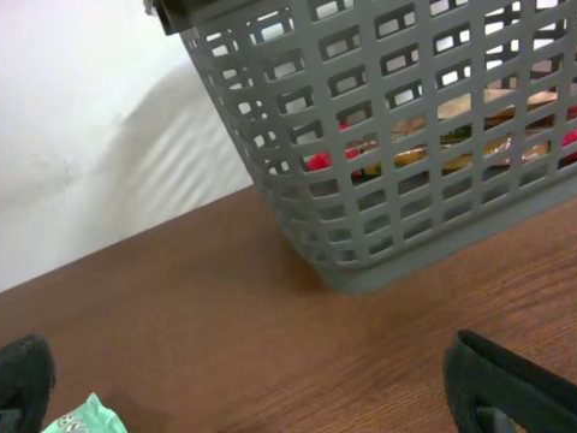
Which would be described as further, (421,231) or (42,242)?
(42,242)

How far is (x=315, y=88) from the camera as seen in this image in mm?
234

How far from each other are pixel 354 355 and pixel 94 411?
0.686 ft

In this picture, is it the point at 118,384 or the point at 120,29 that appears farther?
the point at 120,29

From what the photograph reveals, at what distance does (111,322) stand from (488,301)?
1.231 feet

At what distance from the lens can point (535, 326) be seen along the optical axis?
28.1 centimetres

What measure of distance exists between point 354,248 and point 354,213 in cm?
3.5

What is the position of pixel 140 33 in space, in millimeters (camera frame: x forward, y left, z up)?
(504, 198, 244)

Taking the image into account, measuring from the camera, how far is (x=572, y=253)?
0.33m

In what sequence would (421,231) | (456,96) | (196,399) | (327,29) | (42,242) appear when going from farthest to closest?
(42,242) → (421,231) → (196,399) → (456,96) → (327,29)

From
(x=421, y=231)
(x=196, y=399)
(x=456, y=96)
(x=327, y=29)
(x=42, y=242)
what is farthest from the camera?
(x=42, y=242)

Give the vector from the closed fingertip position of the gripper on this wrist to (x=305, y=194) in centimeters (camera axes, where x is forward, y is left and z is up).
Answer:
(18.8, -2.0, 5.0)

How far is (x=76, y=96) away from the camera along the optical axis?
1.664ft

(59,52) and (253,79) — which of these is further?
(59,52)

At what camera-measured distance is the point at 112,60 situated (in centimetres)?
50.5

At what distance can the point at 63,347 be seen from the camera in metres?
0.41

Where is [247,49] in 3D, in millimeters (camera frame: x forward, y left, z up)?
(223, 24, 96)

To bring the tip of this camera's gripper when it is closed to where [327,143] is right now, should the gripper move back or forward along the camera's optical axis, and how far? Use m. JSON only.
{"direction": "forward", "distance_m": 0.161}

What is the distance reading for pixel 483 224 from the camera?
35.6 cm

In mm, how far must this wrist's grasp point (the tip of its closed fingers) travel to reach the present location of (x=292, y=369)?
228

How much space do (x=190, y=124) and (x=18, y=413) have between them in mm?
525

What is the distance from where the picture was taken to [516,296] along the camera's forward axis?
30.7 centimetres

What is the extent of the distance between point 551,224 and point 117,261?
518mm

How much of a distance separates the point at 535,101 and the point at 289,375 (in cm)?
28.4

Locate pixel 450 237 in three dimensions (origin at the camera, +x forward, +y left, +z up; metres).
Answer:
(0.348, -0.139, -0.018)

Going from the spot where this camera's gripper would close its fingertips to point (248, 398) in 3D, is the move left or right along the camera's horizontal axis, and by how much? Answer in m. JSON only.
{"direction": "left", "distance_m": 0.022}

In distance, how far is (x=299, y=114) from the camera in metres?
0.24
